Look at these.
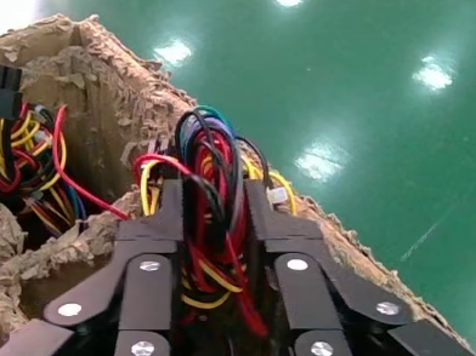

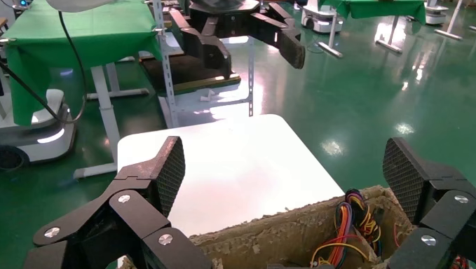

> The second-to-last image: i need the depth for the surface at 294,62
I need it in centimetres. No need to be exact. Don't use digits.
One hundred seventy centimetres
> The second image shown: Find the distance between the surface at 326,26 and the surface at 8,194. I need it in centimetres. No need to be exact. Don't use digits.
Three hundred fifty-eight centimetres
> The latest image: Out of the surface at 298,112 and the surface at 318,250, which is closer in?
The surface at 318,250
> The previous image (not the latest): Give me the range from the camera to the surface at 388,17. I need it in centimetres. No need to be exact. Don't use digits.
One hundred ninety centimetres
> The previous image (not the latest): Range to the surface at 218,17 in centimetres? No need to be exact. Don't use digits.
One hundred eighty-three centimetres
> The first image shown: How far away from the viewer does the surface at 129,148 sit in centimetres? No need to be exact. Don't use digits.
Twenty-five centimetres
